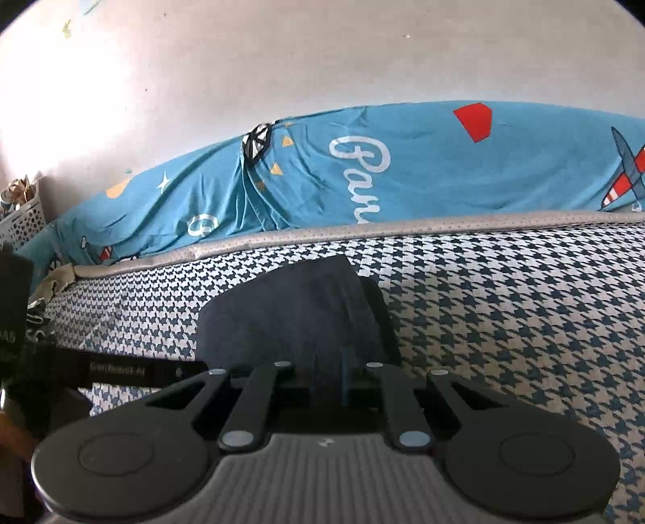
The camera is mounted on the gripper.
Identify whichever of the blue sheet at pixel (403,181) and the mattress at pixel (504,323) lies farther from the camera. Answer: the blue sheet
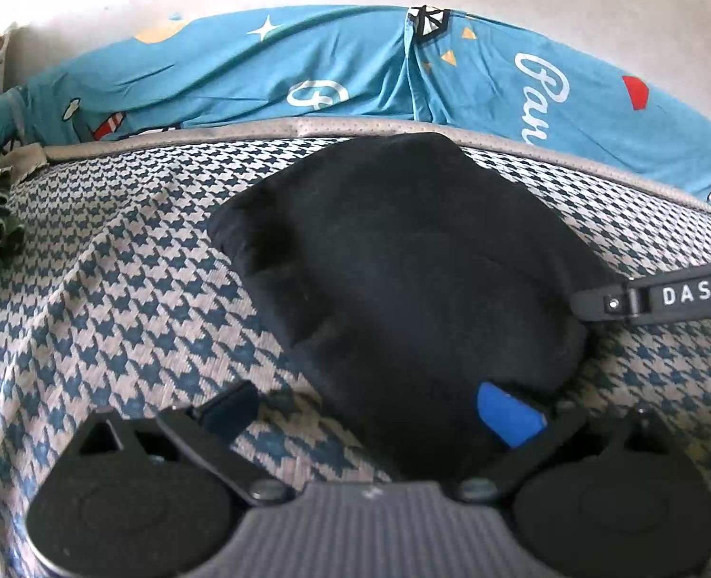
Identify whichever of the houndstooth mattress at pixel (103,269) and the dark navy garment at pixel (413,278) lies farther from the camera. Answer: the houndstooth mattress
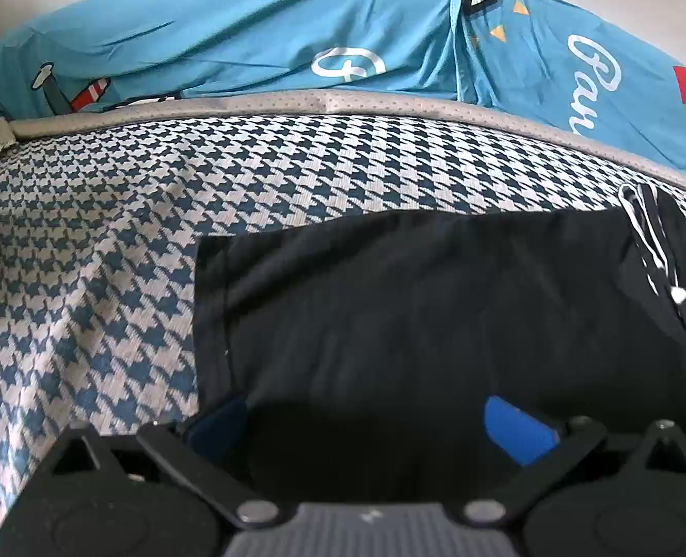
Identify whichever of the houndstooth mattress at pixel (104,241) and point (288,389) lies farther from the camera. Answer: the houndstooth mattress at pixel (104,241)
